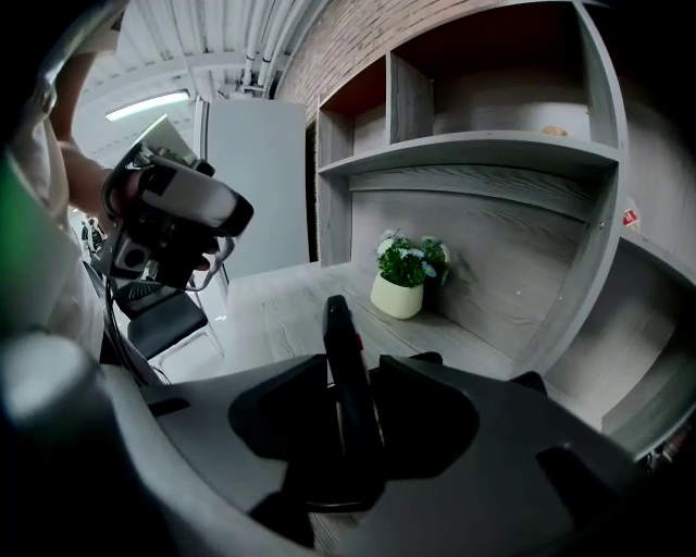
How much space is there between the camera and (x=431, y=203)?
32.8 centimetres

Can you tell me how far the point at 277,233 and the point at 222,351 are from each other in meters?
0.948

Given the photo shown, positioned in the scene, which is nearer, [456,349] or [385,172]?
[456,349]

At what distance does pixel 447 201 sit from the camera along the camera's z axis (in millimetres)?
295

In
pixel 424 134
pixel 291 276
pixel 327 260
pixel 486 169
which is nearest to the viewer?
pixel 486 169

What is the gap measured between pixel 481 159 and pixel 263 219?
883 mm

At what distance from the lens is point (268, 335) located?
0.985ft

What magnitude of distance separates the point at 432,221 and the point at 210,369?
1.454 metres

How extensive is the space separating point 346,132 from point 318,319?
0.583m

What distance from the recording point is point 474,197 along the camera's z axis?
0.247m

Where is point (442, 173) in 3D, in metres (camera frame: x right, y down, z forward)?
(0.174, -0.204, 0.271)

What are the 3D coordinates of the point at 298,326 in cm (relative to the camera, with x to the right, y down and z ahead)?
(-11.5, 10.4, 32.8)

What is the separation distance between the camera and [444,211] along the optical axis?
308 millimetres

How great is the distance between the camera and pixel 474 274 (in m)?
0.287

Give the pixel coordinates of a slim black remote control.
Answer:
[339,325]

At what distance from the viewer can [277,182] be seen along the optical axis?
0.726m

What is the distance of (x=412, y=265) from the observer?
0.318 meters

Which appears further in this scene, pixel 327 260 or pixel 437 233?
pixel 327 260
